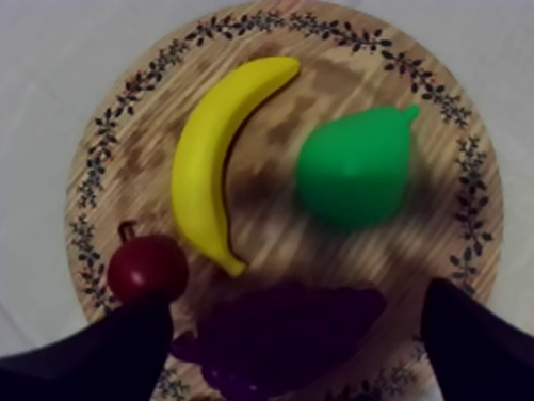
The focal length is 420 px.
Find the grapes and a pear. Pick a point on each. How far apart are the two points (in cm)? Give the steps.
Grapes: pixel (274, 331), depth ≈ 21.9 cm
Pear: pixel (354, 165), depth ≈ 22.3 cm
Offset in the image plane ≈ 10.0 cm
Depth offset = 22.3 - 21.9 = 0.4 cm
Straight-line distance = √(offset in the image plane² + depth offset²) = √(10.0² + 0.4²) = 10.0 cm
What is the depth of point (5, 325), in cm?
26.3
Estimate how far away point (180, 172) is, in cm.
24.1
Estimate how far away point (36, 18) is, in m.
0.316
